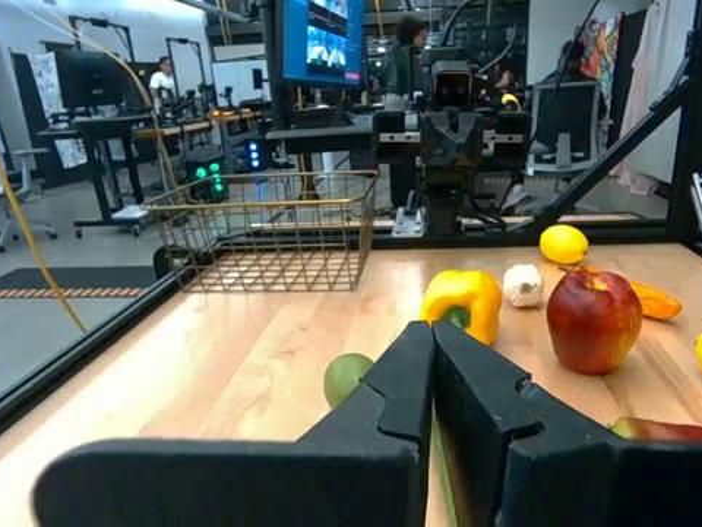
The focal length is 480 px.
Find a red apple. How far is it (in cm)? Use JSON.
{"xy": [594, 305], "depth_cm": 37.6}
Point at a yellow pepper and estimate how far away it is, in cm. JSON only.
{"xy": [464, 292], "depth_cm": 42.9}
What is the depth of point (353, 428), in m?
0.062
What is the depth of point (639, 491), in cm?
3.5
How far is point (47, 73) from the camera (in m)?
4.687
